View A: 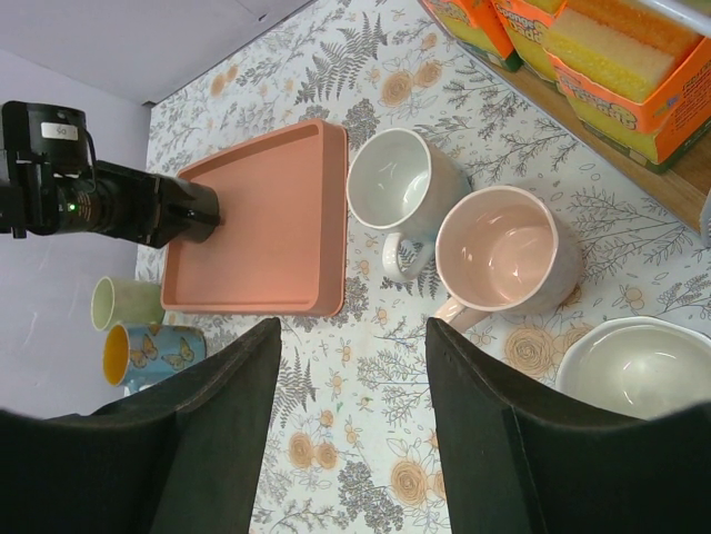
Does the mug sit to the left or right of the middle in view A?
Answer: right
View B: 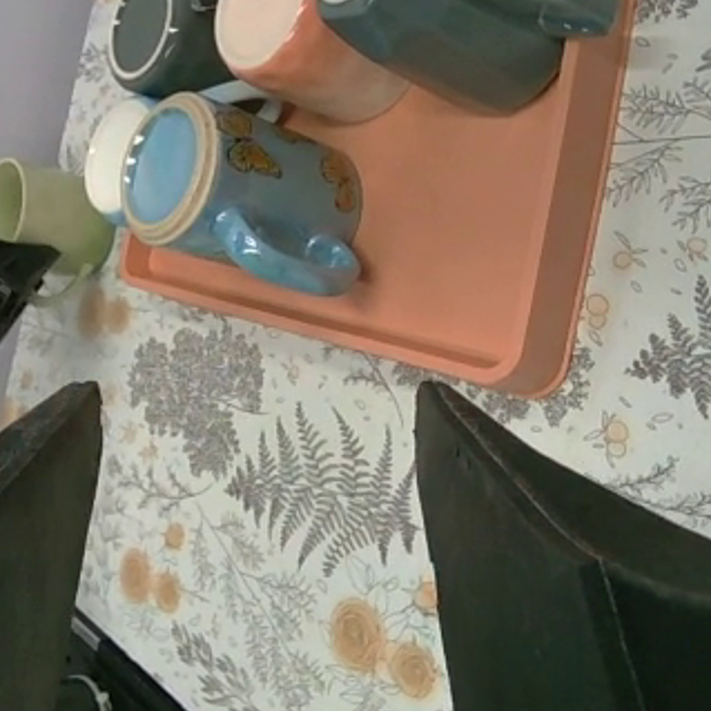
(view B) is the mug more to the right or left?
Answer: left
